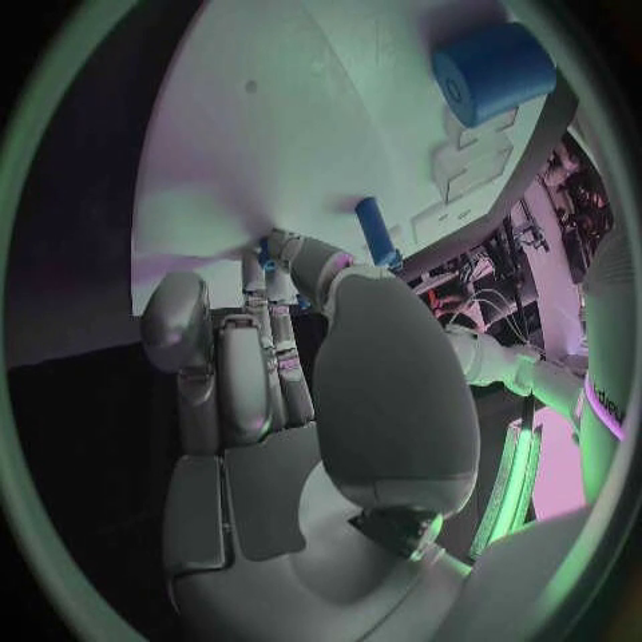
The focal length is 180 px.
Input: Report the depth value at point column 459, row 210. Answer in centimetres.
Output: Around 17.6cm.
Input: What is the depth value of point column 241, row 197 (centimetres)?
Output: It's about 7.7cm away.
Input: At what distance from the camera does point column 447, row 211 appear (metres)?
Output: Approximately 0.171m.
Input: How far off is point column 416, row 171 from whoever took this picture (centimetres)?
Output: I'd estimate 11.1cm.
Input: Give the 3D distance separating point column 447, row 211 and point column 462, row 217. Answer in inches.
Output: About 2.6in apart.
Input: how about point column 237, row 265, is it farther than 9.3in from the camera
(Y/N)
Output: N
